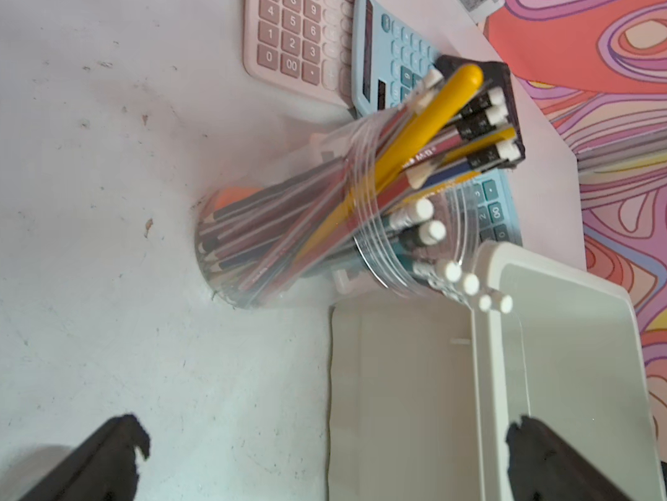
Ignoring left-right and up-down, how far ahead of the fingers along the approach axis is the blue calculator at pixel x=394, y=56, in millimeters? 367 millimeters
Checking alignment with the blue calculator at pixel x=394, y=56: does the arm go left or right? right
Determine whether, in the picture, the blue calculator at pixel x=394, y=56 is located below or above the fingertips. above
